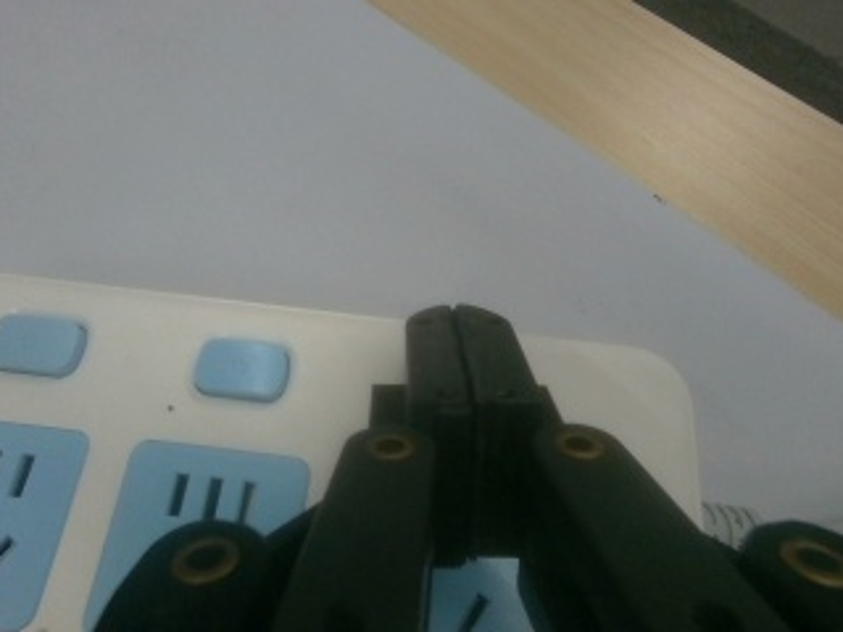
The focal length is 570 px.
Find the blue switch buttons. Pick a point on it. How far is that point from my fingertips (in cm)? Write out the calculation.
Where the fingertips would meet: at (447, 349), depth ≈ 11.2 cm
Blue switch buttons: at (243, 364), depth ≈ 11.5 cm
Forward = object depth − fingertip depth = 11.5 − 11.2 = 0.3 cm
Right of the fingertips ≈ -4.1 cm
Down from the fingertips ≈ 0.3 cm
Straight-line distance = √(forward² + right² + down²) = √(0.3² + (-4.1)² + 0.3²) = 4.1 cm
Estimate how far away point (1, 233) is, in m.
0.161
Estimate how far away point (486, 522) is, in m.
0.081
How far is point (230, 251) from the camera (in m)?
0.162
